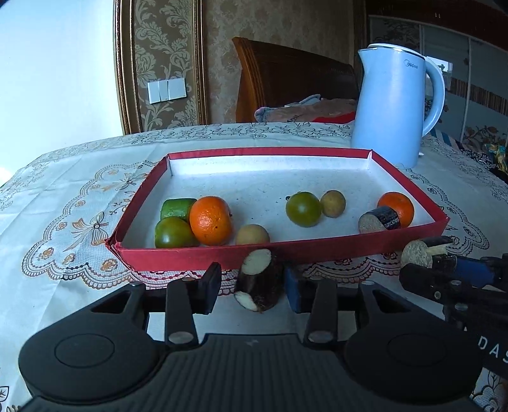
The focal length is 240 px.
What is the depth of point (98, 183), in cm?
33.0
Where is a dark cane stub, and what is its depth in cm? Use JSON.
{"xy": [259, 279], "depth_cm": 13.1}
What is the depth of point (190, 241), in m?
0.189
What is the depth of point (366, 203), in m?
0.266
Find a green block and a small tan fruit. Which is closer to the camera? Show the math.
Green block: pixel (178, 208), depth ≈ 20.9 cm
Small tan fruit: pixel (252, 234), depth ≈ 18.7 cm
Compare the depths: 18.7 < 20.9
Answer: small tan fruit
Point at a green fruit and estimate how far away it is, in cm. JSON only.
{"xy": [173, 233], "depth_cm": 18.3}
